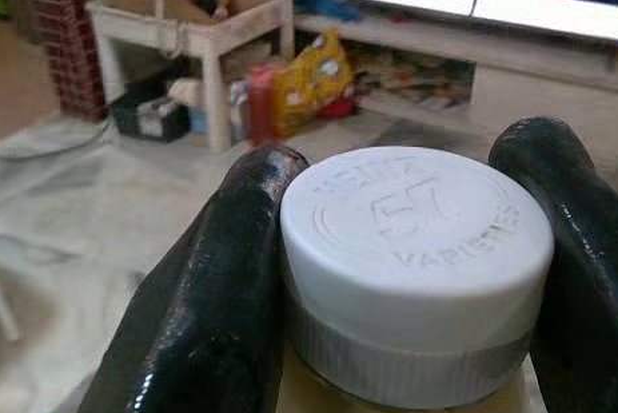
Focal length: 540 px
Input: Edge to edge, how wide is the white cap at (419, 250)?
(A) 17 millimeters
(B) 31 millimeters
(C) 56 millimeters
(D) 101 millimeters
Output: (B) 31 millimeters
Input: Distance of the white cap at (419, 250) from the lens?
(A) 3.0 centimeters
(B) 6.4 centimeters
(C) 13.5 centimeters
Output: (B) 6.4 centimeters
